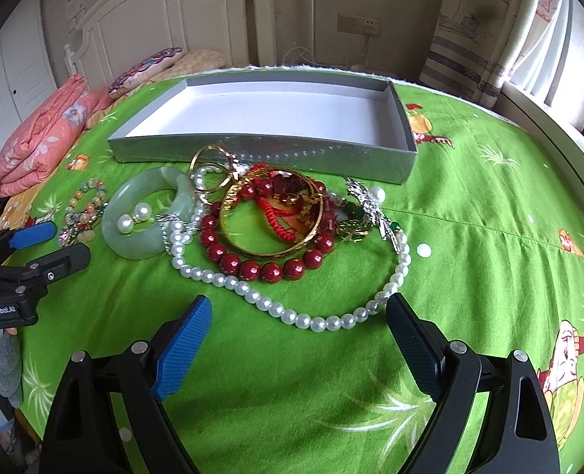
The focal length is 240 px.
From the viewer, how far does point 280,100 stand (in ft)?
0.85

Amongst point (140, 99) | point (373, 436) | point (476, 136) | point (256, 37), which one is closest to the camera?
point (373, 436)

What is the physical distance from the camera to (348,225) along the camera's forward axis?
141 mm

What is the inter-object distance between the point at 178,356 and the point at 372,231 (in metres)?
0.13

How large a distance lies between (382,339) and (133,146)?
25.6 centimetres

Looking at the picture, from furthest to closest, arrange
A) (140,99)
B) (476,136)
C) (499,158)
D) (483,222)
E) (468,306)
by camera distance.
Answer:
(140,99) > (476,136) > (499,158) > (483,222) > (468,306)

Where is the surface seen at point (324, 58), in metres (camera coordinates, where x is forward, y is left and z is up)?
(0.823, -0.130, 0.759)

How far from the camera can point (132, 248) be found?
132 millimetres

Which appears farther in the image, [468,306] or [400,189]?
[400,189]

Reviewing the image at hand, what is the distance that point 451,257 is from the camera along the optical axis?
0.428ft

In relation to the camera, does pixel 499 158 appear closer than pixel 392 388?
No

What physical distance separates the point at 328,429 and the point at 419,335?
5.9 cm

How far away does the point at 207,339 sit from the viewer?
11.1 cm

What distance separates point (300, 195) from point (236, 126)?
0.12 meters

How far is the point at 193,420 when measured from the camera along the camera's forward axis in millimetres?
85

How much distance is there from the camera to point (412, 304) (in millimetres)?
116

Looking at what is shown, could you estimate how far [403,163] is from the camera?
0.15m

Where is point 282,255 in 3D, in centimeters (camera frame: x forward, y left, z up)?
(13.3, 0.5, -1.0)

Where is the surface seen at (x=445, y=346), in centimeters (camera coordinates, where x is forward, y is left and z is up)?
(6.8, -5.5, -4.0)

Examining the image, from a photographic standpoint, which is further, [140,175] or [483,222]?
[140,175]

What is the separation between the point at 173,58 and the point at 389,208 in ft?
3.46

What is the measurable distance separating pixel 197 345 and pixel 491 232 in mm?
204

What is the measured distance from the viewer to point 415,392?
8.9 centimetres
